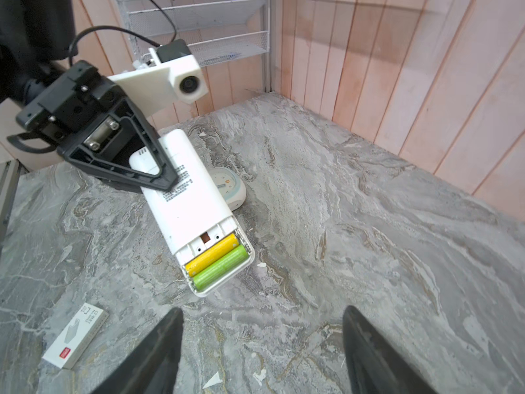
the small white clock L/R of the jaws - left
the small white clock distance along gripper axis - 11.6 inches
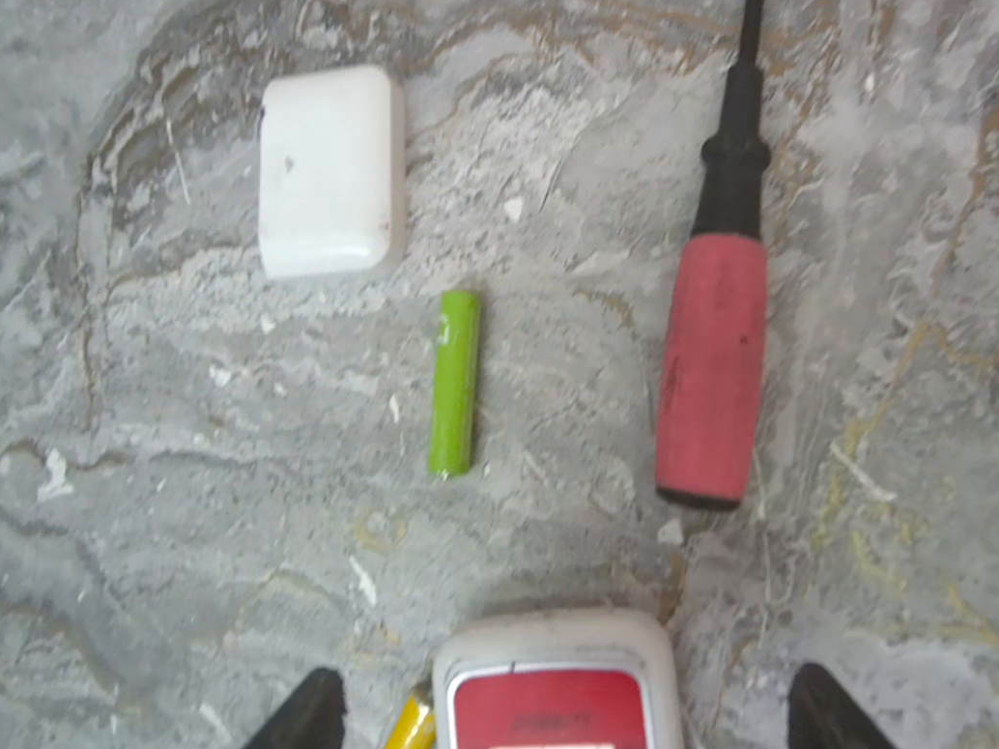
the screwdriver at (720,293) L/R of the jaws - right
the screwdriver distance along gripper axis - 2.6 inches
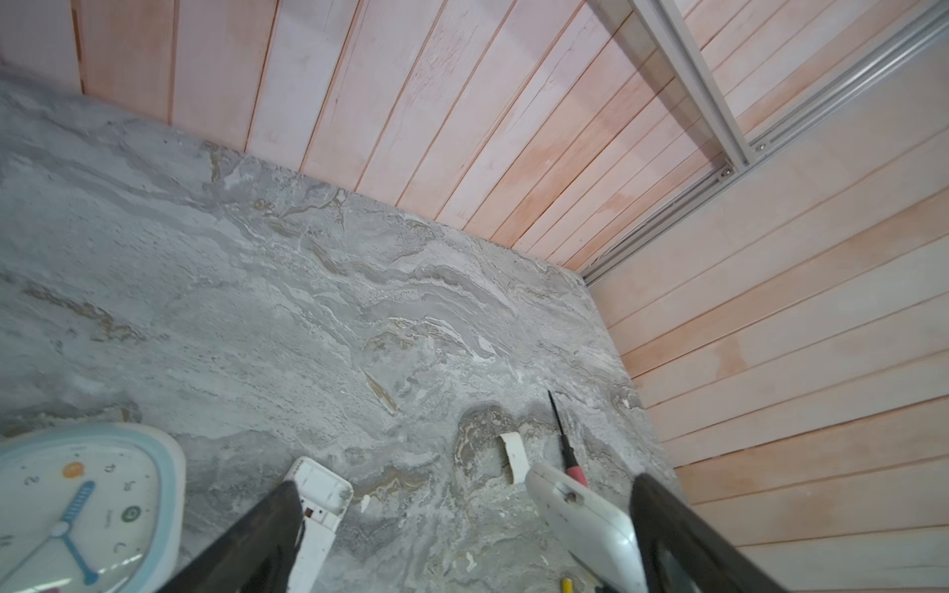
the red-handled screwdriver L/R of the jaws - right
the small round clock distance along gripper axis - 2.5 inches
